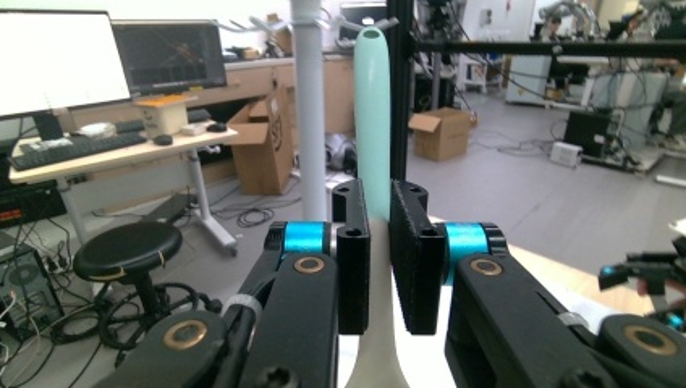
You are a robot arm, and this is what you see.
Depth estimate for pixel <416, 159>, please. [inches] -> 120.3 inches
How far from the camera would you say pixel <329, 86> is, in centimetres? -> 313.9 centimetres
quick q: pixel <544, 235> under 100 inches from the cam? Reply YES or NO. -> YES
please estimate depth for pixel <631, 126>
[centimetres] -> 272.4 centimetres
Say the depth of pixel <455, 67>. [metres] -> 4.242 metres
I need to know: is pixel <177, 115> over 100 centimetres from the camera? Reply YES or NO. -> YES
